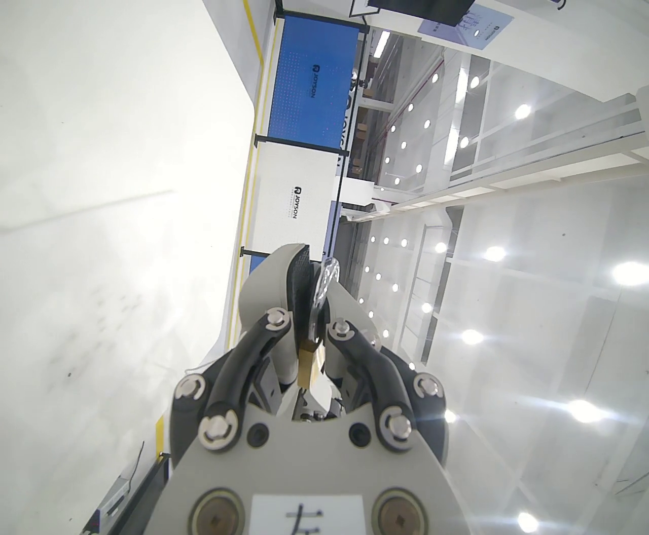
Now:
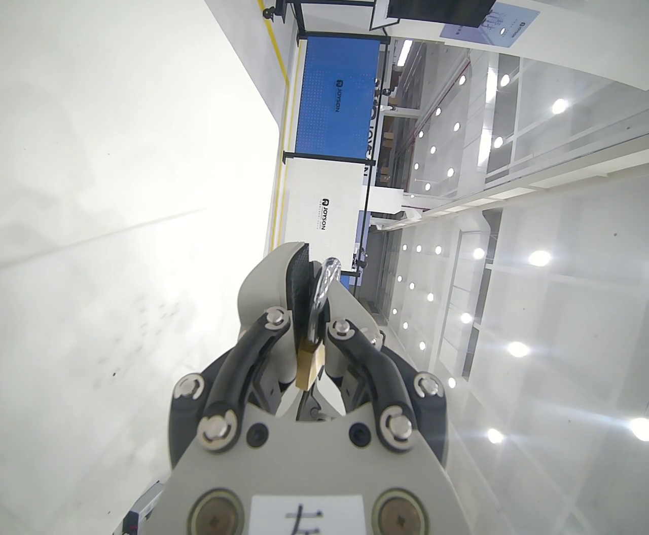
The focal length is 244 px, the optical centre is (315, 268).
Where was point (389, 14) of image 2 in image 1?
[370, 2]
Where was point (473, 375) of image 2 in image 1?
[431, 360]
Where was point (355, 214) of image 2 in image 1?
[327, 204]
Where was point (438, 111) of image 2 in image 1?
[410, 107]
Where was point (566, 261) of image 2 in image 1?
[518, 257]
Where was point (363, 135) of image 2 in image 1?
[337, 124]
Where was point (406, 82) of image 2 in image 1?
[381, 74]
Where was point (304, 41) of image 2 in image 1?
[281, 20]
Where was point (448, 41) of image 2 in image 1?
[425, 37]
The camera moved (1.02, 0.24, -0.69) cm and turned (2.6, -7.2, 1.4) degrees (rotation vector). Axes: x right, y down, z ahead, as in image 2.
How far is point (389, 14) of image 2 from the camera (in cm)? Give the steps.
Match in image 1: (370, 2)
Lens distortion: too large to triangulate
Depth: about 190.8 cm
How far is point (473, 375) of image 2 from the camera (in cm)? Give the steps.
Match in image 1: (431, 360)
Lens distortion: small
Without the rotation = (431, 360) rotated by (-2.6, 7.2, -1.4) degrees = (477, 377)
Shift in x = 477 - 473 = 4 px, too small to triangulate
Depth: about 412.4 cm
